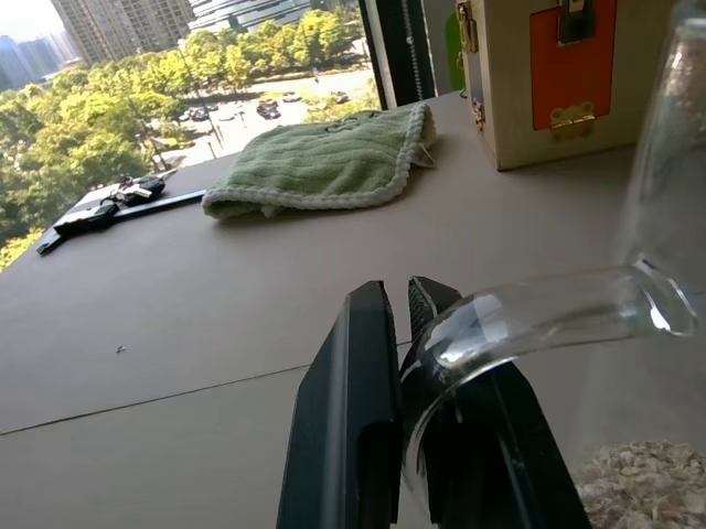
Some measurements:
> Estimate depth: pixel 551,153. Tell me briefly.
32.5 cm or so.
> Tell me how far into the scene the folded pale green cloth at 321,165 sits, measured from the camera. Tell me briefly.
That's 38.2 cm.
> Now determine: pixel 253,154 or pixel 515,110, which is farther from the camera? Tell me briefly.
Pixel 253,154, I'd say.
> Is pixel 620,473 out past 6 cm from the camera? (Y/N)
Y
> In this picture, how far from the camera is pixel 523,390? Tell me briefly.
About 6.6 cm.
